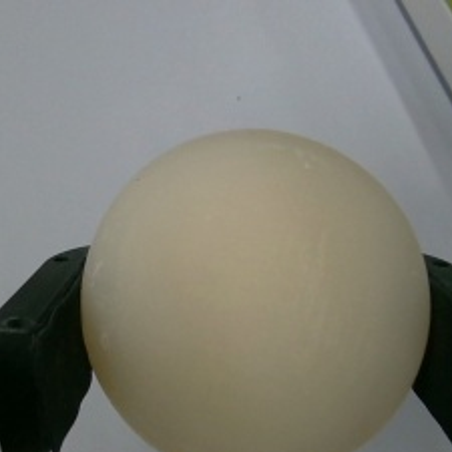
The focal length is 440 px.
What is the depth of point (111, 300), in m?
0.08
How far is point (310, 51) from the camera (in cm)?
17.6
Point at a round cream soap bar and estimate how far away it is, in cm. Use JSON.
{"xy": [256, 286], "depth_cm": 7.1}
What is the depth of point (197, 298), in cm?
7.2
